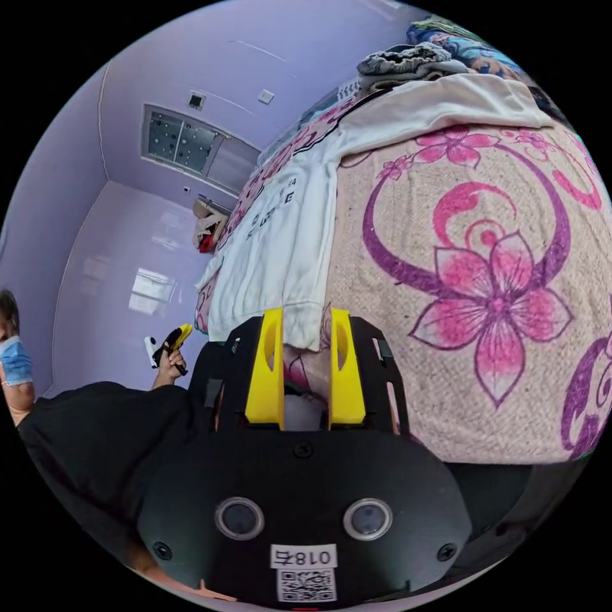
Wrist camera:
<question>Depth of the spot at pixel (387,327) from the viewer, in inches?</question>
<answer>Estimated at 5.6 inches.</answer>
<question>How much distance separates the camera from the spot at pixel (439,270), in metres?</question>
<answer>It's about 0.116 metres away.</answer>
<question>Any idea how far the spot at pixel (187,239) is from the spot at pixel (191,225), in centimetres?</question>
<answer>Estimated: 22.3 centimetres.</answer>
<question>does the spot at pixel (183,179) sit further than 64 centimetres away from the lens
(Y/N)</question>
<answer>Y</answer>
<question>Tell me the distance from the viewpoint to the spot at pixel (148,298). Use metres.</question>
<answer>About 1.783 metres from the camera.</answer>
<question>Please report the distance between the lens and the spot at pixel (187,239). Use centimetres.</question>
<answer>The spot at pixel (187,239) sits about 207.1 centimetres away.</answer>
